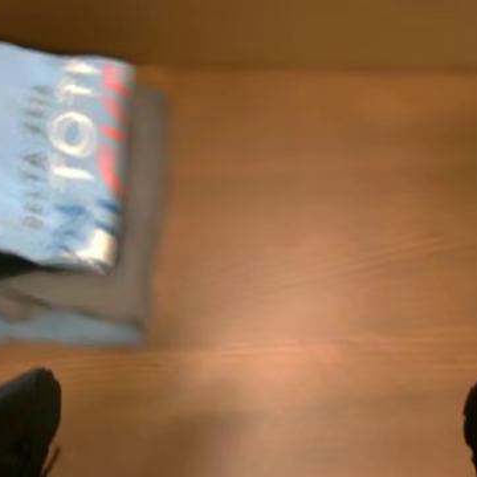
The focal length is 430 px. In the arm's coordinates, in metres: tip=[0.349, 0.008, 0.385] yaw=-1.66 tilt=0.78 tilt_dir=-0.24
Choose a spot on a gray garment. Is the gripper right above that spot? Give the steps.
Gray garment: pixel (70, 306)
Spot straight below the gripper: (208, 381)
Gap right in the image ≈ -0.139 m
Gap up in the image ≈ 0.068 m
Image right, in the arm's axes = (cos(yaw), sin(yaw)) = (cos(-1.66), sin(-1.66)) = (-0.089, -0.996)
Image up, in the arm's axes = (-sin(yaw), cos(yaw)) = (0.996, -0.089)
Move = gap right × image right + gap up × image up = -0.139 × (-0.089, -0.996) + 0.068 × (0.996, -0.089) = (0.080, 0.132) m
Goal = tip + move = (0.349, 0.008) + (0.080, 0.132) = (0.429, 0.140) m
Length of the move = √(0.080² + 0.132²) = 0.154 m
Lined up (within 0.02 m)? 0.154 ≥ 0.02, so no
